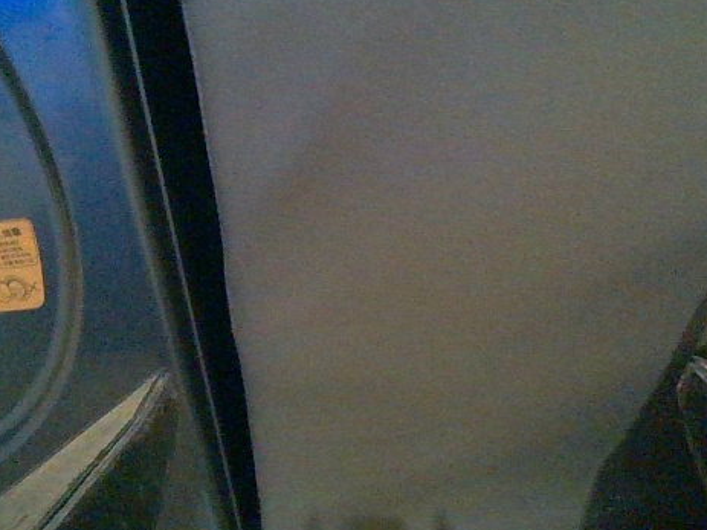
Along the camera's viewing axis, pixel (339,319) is 384 mm out.
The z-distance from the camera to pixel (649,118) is 302 mm.
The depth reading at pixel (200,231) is 369 mm.
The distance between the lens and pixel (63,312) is 367 mm.
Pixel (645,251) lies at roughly 347 mm from the camera.
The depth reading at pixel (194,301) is 384 mm.
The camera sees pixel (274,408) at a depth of 437 mm.
